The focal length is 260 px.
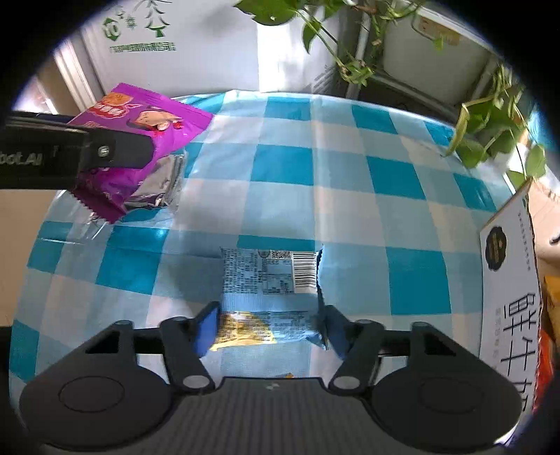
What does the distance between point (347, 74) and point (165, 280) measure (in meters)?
0.264

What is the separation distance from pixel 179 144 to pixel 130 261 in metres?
0.098

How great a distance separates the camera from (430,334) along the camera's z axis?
7.1 cm

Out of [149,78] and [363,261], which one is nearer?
[363,261]

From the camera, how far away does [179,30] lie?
264 millimetres

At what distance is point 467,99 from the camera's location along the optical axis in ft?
1.136

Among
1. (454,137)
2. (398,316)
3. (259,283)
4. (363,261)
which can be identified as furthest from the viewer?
(454,137)

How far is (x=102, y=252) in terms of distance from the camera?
0.184 meters

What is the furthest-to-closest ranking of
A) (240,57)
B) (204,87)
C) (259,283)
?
1. (204,87)
2. (240,57)
3. (259,283)

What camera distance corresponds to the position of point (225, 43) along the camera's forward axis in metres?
0.259

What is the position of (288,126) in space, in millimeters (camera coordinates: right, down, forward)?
(19, -126, 271)

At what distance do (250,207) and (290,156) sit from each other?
7.4 cm

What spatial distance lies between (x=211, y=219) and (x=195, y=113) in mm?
83

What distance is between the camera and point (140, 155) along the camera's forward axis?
4.40 inches

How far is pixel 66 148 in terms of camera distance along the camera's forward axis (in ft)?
0.212

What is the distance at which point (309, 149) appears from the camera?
24.8 centimetres

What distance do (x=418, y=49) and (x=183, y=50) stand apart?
0.420 m

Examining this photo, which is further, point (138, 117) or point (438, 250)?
point (438, 250)

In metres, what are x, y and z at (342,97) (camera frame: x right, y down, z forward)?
(0.155, -0.308, 0.492)

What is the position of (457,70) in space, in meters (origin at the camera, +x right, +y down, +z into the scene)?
(0.350, -0.318, 0.315)

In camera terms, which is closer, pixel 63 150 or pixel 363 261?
pixel 63 150

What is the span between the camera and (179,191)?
0.217 metres

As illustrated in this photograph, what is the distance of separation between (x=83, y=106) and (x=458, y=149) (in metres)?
0.840
